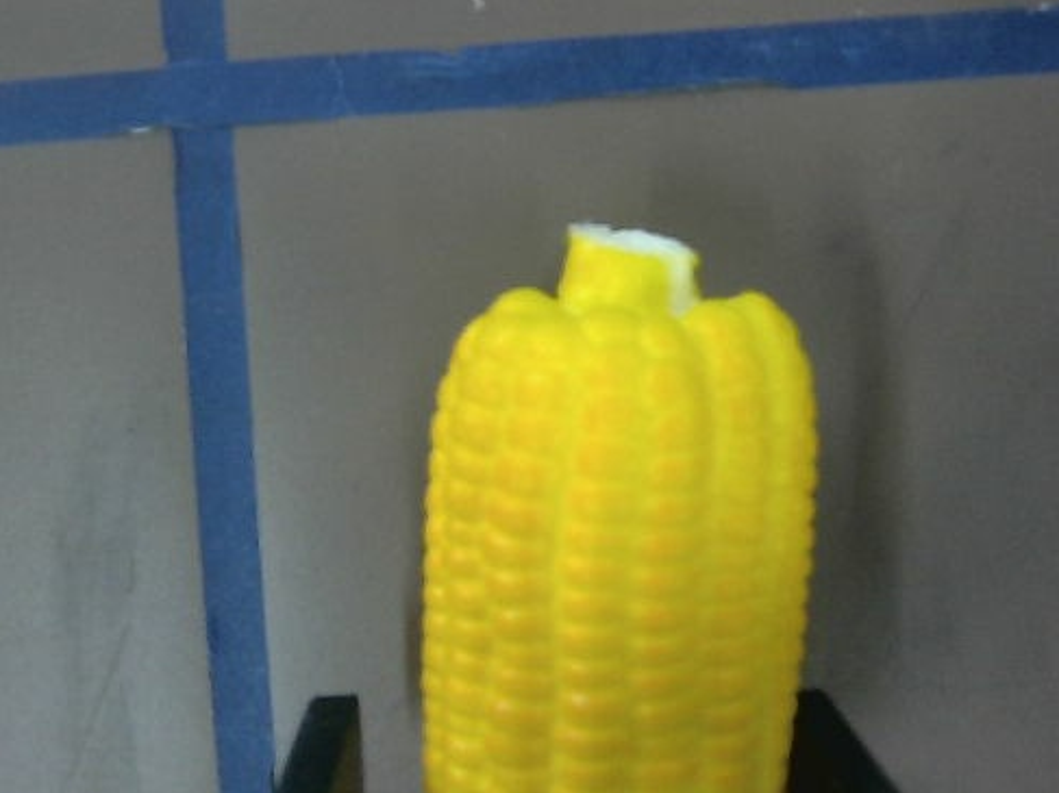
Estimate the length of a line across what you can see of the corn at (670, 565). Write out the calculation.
Real size ≈ 4.8 cm
Edge pixels: (425, 559), (812, 569)
Size in the image = sqrt((812 - 425)^2 + (569 - 559)^2) = 387 px
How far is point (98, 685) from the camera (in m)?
0.168
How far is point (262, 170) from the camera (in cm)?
15.9
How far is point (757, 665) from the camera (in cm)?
11.9
